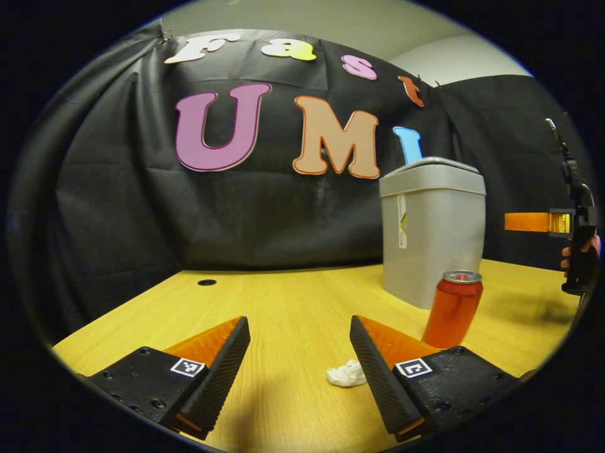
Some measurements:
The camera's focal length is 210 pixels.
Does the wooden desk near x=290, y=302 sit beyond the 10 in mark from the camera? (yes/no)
yes
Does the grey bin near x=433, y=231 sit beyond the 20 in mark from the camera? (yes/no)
no
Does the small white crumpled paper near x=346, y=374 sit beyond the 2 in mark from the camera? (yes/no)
yes
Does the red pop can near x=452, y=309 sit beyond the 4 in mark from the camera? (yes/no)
yes
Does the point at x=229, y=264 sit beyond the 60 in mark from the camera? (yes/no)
no
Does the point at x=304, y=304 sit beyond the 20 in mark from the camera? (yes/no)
no
